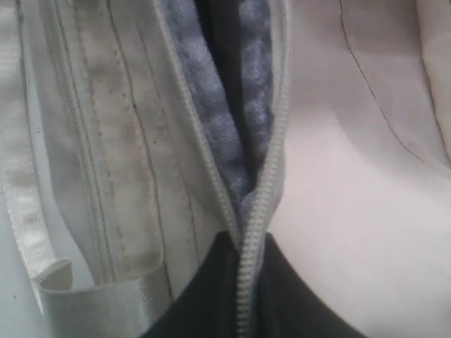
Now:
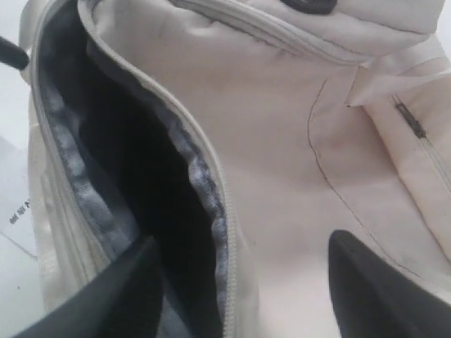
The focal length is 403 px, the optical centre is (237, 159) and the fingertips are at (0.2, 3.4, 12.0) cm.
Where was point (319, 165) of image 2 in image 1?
[342, 23]
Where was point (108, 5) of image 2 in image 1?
out of view
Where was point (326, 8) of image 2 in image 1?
out of view
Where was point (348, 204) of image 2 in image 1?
[364, 72]
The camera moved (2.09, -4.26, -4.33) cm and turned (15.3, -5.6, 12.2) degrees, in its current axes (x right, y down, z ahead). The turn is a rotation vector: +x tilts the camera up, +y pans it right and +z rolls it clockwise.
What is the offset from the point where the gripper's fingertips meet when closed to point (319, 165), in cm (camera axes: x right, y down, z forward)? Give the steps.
Match in image 1: (342, 23)
Lens distortion: small
Corrected for the turn = (342, 23) rotated by (-15.3, 5.6, -12.2) degrees = (358, 110)
Parallax in y = 110 - 165 = -55 px
Pixels from centre = 110 - 159 = -49 px
Depth = (focal length · move down - pixels from centre · move ahead) / parallax = (403 · (-4.26) - (-49) · (-4.33)) / (-55) = (-1716.78 - 212.17) / (-55) = -1928.95 / (-55) = 35.1 cm
Right of the camera = (x - centre x) · depth / focal length = (319 - 237) · 35.1 / 403 = 7.1 cm
Down from the camera = (y - centre y) · depth / focal length = (165 - 159) · 35.1 / 403 = 0.5 cm
From the fingertips = (right, down, depth) - fingertips = (7.1, 0.5, 35.1) - (0.2, 3.4, 12.0) = (6.9, -2.9, 23.1) cm
Between the fingers? no
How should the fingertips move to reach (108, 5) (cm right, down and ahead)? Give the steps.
Match in image 1: out of view, so can't triangulate
Depth by eye ≈ 21.6 cm
Right of the camera = (x - centre x) · depth / focal length = (108 - 237) · 21.6 / 403 = -6.9 cm
Down from the camera = (y - centre y) · depth / focal length = (5 - 159) · 21.6 / 403 = -8.3 cm
From the fingertips = (right, down, depth) - fingertips = (-6.9, -8.3, 21.6) - (0.2, 3.4, 12.0) = (-7.1, -11.7, 9.6) cm
Between the fingers? no
